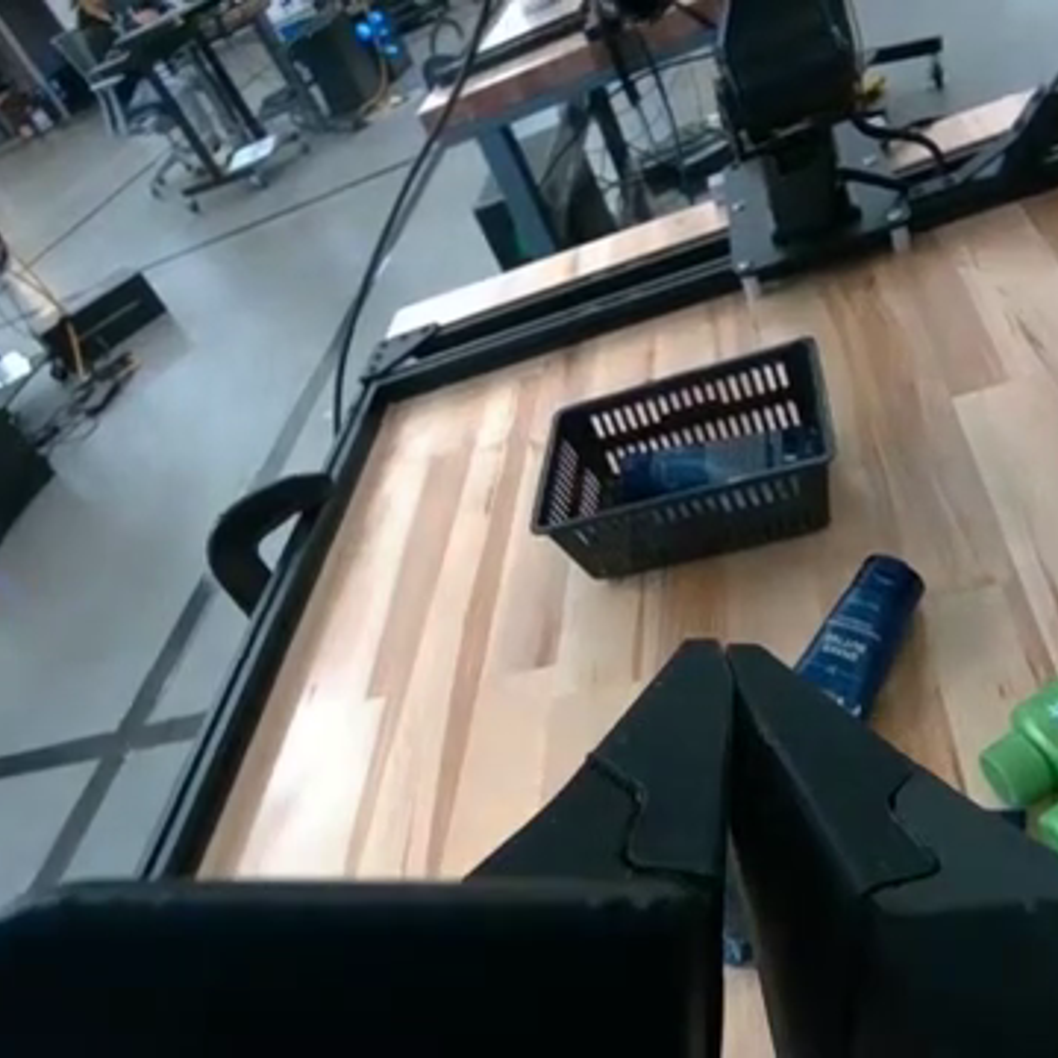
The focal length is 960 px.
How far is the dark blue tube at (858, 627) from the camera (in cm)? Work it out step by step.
Physical span ≈ 3.1 cm
Opposite edges: (830, 613), (899, 647)
Apparent span = √((899 - 830)² + (647 - 613)²) = 77 px
Depth = focal length × physical span / apparent span = 960 × 3.1 / 77 = 38.6 cm
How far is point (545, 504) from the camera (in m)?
0.497
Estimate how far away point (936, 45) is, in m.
3.212
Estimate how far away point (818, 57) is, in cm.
60.8
